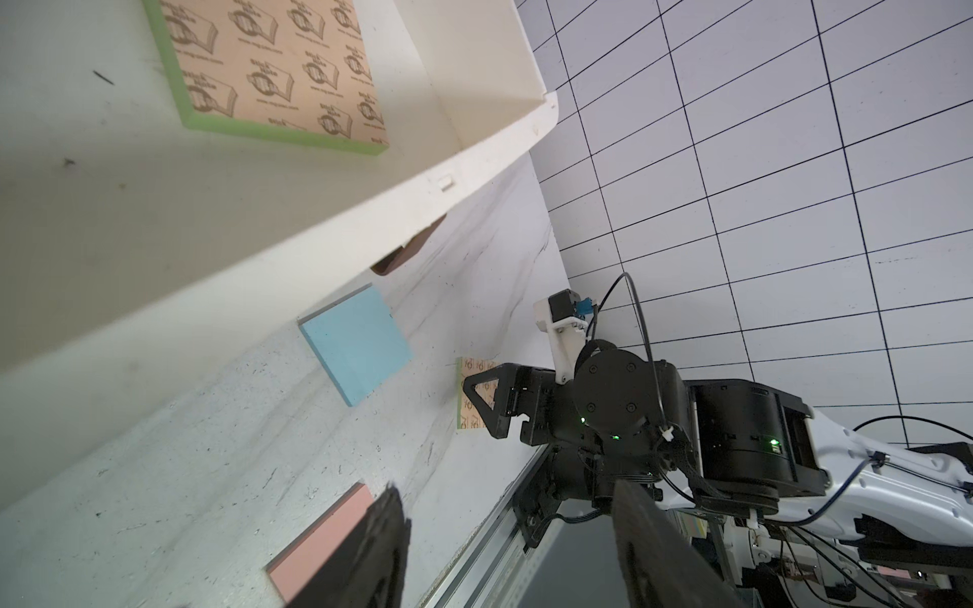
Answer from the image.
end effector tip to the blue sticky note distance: 25 centimetres.
